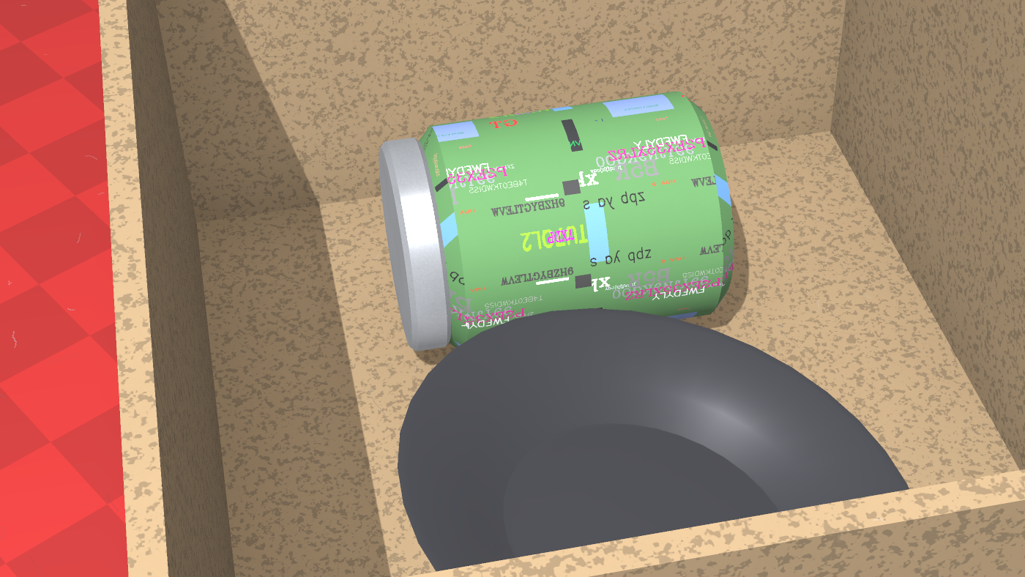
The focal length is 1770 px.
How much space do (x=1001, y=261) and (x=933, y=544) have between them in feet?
0.981

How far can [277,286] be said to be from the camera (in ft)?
2.398

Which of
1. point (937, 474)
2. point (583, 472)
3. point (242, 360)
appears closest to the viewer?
point (583, 472)

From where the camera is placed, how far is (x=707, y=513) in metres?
0.606

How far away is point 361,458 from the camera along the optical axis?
2.162 ft

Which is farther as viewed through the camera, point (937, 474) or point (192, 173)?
point (192, 173)

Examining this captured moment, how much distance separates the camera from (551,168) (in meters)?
0.648

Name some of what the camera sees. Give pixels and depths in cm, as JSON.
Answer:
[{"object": "jar", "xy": [557, 216], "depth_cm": 64.4}]

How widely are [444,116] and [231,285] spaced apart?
0.114 meters

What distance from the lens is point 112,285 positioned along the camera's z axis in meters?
0.739

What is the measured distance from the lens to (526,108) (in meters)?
0.758

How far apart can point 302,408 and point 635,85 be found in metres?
0.206

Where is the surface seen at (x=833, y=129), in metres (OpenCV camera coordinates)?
(0.144, -0.071, 0.795)

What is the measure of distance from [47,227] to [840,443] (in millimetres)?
357

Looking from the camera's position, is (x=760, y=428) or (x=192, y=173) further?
(x=192, y=173)

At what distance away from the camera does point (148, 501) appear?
358 mm

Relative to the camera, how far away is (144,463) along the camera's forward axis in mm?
366

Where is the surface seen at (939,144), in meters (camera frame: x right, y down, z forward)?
(0.163, -0.055, 0.675)
